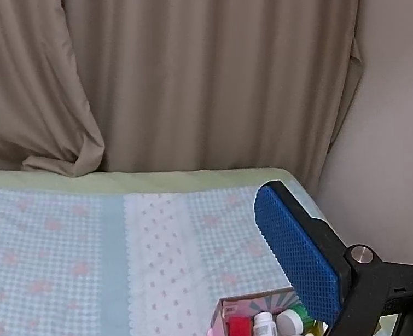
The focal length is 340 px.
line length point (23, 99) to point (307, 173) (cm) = 100
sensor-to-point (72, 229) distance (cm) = 80
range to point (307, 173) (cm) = 122
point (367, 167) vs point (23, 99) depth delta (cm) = 14
